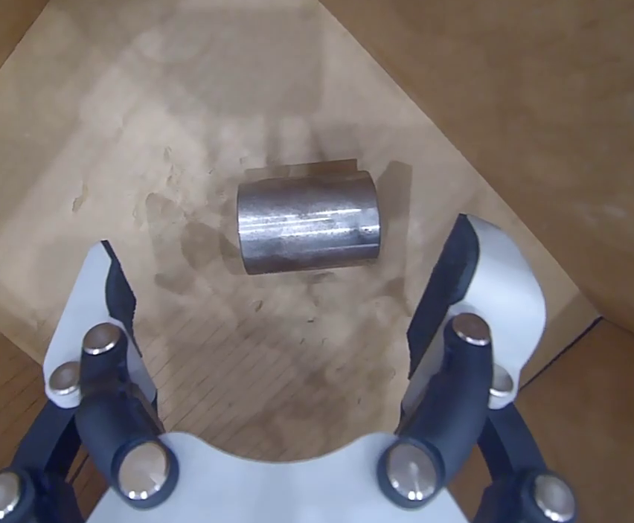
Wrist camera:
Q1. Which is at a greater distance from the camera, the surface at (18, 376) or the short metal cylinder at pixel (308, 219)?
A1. The surface at (18, 376).

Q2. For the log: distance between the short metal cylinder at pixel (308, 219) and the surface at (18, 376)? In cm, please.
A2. Approx. 16.2 centimeters.

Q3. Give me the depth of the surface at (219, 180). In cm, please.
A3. Approx. 15.6 centimeters.

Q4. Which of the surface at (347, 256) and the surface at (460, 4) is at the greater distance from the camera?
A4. The surface at (347, 256).

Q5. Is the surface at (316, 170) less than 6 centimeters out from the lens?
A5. No.

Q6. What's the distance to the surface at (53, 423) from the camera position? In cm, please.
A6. Approx. 8.0 centimeters.

